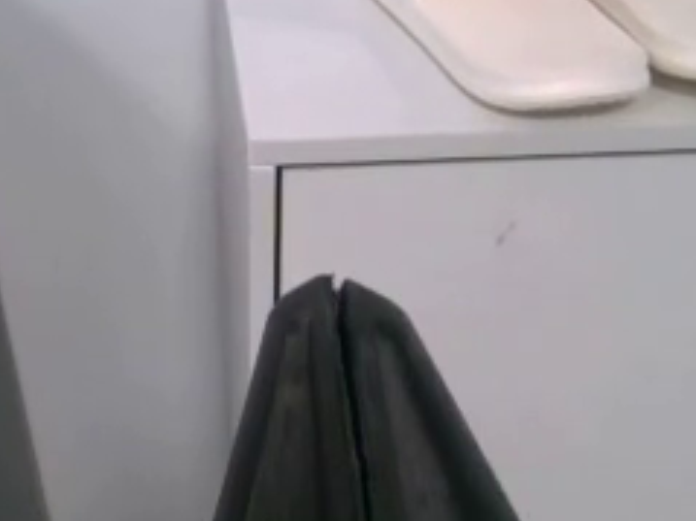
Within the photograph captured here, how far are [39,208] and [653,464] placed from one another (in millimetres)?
458

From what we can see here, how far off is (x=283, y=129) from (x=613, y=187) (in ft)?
0.439

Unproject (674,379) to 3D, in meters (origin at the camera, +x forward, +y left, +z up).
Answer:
(0.460, -0.154, -0.058)

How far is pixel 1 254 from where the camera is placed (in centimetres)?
70.8

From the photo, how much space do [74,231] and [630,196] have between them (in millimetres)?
450

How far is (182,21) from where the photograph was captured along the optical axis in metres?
0.633

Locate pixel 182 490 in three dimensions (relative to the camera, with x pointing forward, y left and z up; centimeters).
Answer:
(89.3, 16.3, -22.6)

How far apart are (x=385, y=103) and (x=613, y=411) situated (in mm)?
198

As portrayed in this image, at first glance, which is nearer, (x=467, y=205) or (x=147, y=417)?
(x=467, y=205)

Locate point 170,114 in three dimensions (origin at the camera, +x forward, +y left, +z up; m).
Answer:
(0.667, 0.127, 0.101)

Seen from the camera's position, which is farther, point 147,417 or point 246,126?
point 147,417

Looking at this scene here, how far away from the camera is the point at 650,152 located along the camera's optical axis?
0.384m

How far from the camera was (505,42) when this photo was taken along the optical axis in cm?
39.7

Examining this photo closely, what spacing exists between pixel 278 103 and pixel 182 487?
60.6 cm

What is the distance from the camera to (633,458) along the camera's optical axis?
0.491 meters

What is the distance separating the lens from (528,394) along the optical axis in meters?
0.447

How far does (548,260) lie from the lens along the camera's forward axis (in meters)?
0.402

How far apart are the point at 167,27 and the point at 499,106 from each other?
33.0 cm

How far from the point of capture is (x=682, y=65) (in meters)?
0.399

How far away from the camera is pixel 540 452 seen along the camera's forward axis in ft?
1.557
